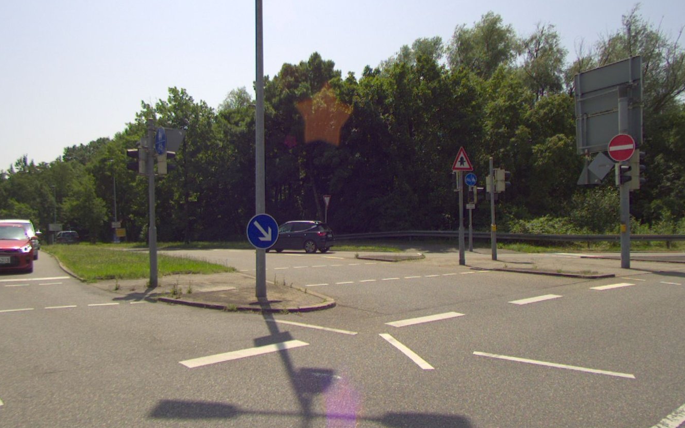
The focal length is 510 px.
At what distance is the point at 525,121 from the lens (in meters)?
33.4

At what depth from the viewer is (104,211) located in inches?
2723

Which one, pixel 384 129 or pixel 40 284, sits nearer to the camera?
pixel 40 284

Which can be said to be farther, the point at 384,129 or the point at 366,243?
the point at 384,129

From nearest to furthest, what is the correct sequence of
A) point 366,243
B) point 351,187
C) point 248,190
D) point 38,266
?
point 38,266 < point 366,243 < point 351,187 < point 248,190

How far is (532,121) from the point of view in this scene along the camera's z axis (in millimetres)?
32389

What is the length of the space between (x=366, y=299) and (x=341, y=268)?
18.5ft

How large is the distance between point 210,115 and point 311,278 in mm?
25252

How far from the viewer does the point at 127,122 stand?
43.8 metres

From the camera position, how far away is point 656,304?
8.96 meters

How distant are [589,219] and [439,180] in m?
9.89

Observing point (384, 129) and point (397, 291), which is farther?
point (384, 129)

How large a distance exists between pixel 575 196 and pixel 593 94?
84.4 ft

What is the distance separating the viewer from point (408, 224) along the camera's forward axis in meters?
31.8

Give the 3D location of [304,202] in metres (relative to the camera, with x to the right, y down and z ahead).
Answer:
(-2.88, -0.81, 38.30)

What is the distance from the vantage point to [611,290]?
10364mm

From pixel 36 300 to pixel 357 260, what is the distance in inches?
434

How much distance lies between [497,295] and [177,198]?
4118 cm

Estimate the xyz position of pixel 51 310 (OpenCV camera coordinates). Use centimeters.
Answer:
(-453, 146, 754)

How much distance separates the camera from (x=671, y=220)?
3204cm

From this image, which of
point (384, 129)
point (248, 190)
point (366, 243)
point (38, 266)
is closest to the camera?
point (38, 266)

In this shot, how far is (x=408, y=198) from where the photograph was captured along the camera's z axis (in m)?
32.4

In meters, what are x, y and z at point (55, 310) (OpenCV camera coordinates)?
(-4.49, 1.46, 7.57)
